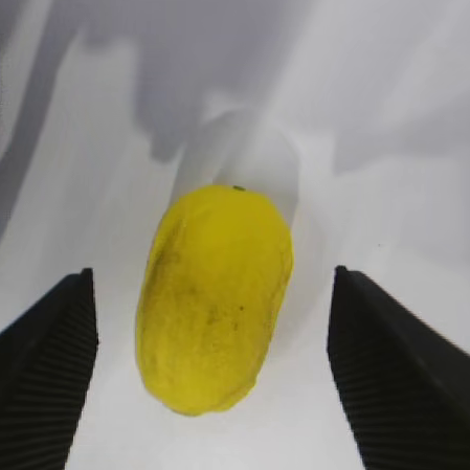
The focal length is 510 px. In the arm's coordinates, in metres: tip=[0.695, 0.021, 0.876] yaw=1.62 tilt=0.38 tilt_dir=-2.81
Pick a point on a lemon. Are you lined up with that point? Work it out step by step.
Lemon: pixel (215, 298)
Spot straight below the gripper: (216, 289)
Gap right in the picture ≈ 0.000 m
Gap up in the picture ≈ -0.003 m
Picture right, in the arm's axes = (cos(yaw), sin(yaw)) = (cos(1.62), sin(1.62)) = (-0.049, 0.999)
Picture up, in the arm's axes = (-sin(yaw), cos(yaw)) = (-0.999, -0.049)
Move = gap right × picture right + gap up × picture up = 0.000 × (-0.049, 0.999) + (-0.003) × (-0.999, -0.049) = (0.003, 0.000) m
New position = tip + move = (0.695, 0.021) + (0.003, 0.000) = (0.698, 0.021) m
Distance to move = √(0.003² + 0.000²) = 0.003 m
Lined up (within 0.02 m)? 0.003 < 0.02, so yes
